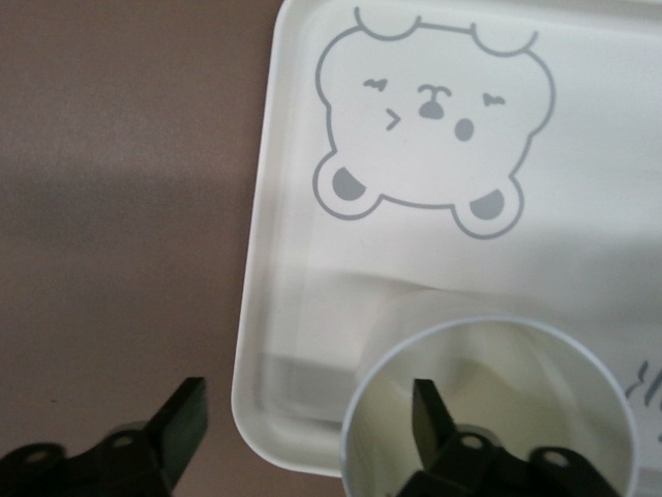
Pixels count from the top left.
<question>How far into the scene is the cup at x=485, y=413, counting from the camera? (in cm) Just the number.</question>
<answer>17.3</answer>
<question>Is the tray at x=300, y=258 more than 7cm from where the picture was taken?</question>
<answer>yes</answer>
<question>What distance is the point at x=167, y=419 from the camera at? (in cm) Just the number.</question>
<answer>12.4</answer>
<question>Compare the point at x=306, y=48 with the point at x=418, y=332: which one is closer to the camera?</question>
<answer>point at x=418, y=332</answer>
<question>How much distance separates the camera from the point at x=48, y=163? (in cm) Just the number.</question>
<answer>18.6</answer>
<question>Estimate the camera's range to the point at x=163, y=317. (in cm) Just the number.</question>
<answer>19.1</answer>
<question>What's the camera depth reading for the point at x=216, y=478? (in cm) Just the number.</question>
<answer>19.9</answer>
